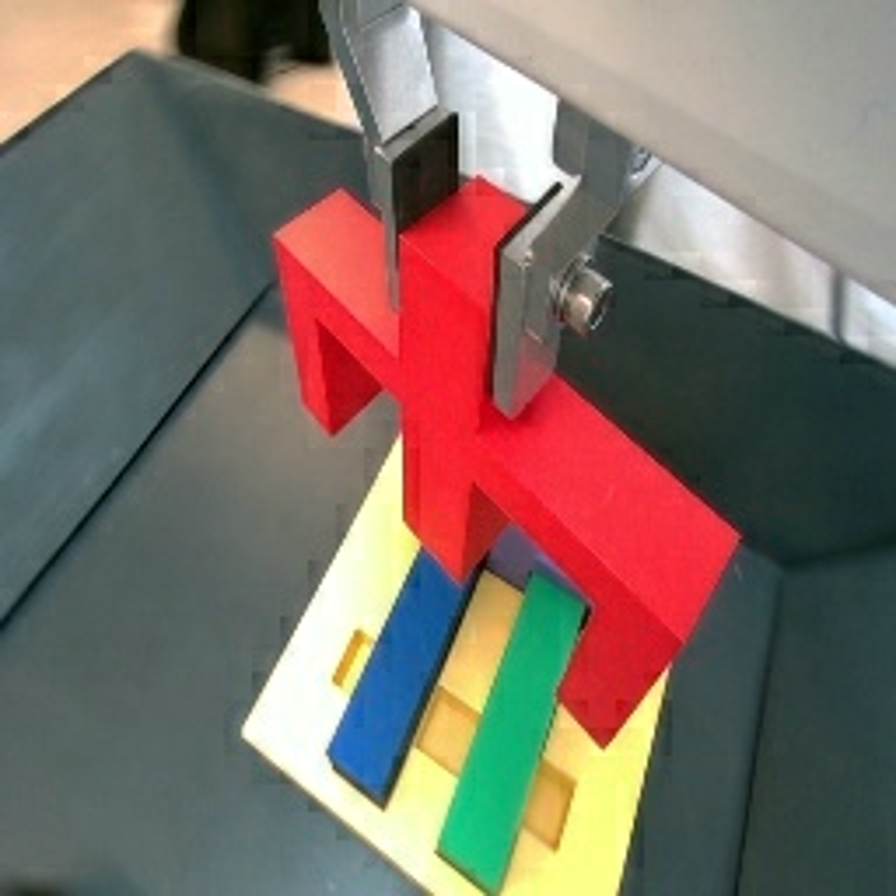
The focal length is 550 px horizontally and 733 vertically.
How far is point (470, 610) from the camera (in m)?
0.375
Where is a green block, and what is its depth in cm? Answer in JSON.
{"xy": [491, 799], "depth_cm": 29.9}
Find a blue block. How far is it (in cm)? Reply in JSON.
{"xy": [372, 743], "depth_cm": 31.3}
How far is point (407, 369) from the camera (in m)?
0.160
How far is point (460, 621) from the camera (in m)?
0.365
